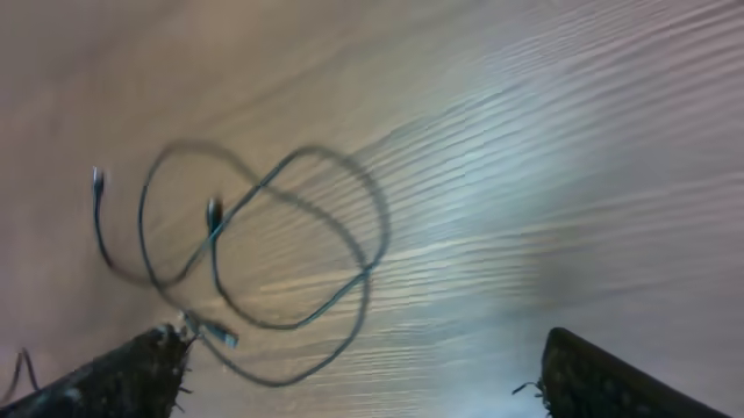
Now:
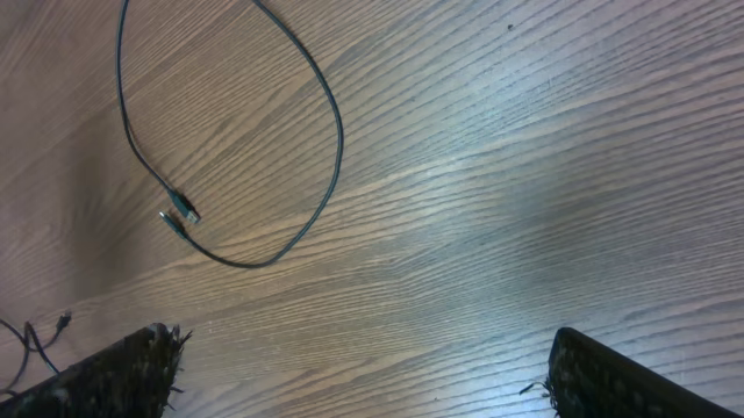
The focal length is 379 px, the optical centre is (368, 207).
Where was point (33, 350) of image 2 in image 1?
[21, 379]
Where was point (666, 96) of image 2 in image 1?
[691, 205]
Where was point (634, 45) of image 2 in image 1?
[663, 158]
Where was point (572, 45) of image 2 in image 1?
[608, 151]
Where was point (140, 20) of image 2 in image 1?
[205, 75]
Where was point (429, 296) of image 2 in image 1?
[457, 366]
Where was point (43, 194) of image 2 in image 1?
[72, 220]
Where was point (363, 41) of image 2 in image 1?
[417, 122]
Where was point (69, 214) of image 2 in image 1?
[95, 243]
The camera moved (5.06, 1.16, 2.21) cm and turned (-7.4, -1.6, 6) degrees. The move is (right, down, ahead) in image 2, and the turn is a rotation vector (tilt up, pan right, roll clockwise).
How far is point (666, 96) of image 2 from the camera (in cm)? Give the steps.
Match in image 1: (691, 205)
Lens distortion: small
Corrected for the turn = (691, 205) rotated by (7.4, 1.6, -6) degrees = (710, 119)
Disparity in x = 710 − 666 = 44 px
Pixels from centre = 710 − 368 = 342 px
Depth = (focal length × move right − pixels from centre × move ahead) ÷ disparity = (379 × 5.06 − 342 × 2.21) ÷ 44 = (1917.74 − 755.82) ÷ 44 = 1161.92 ÷ 44 = 26.4 cm
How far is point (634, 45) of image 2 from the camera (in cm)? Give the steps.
Match in image 1: (663, 158)
Lens distortion: small
Corrected for the turn = (663, 158) rotated by (7.4, 1.6, -6) degrees = (680, 72)
Disparity in x = 680 − 634 = 46 px
Pixels from centre = 680 − 368 = 312 px
Depth = (focal length × move right − pixels from centre × move ahead) ÷ disparity = (379 × 5.06 − 312 × 2.21) ÷ 46 = (1917.74 − 689.52) ÷ 46 = 1228.22 ÷ 46 = 26.7 cm
